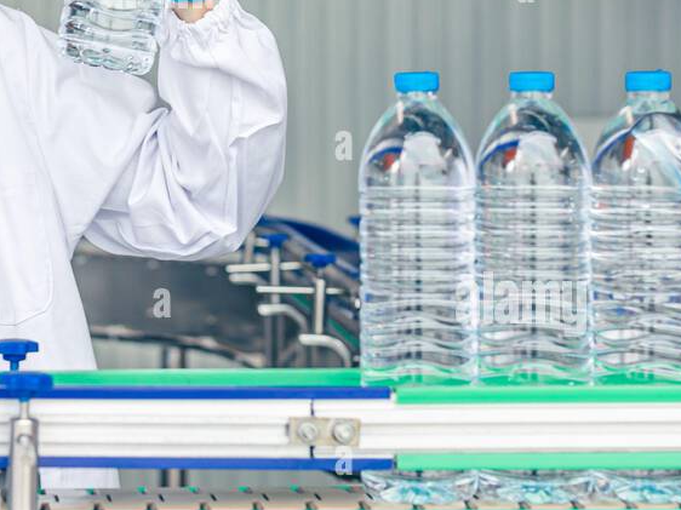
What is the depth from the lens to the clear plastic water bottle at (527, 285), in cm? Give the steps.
Opposite edges: (535, 69), (532, 500)
Real size across the line of sight ≈ 38.6 cm
Apparent size = sqrt((535 - 532)^2 + (500 - 69)^2) = 431 px
Focal length ≈ 1530 px
Distance from the camera = focal length * real size / apparent size = 1530 * 38.6 / 431 = 137.0 cm
